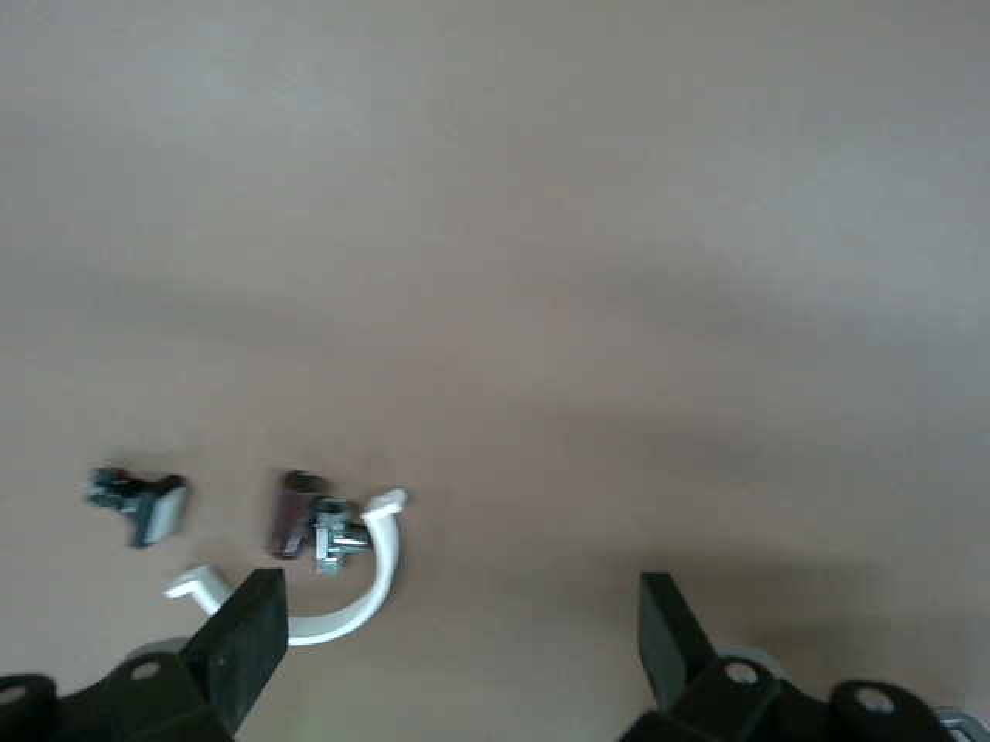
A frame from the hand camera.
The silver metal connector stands 0.8 inches high.
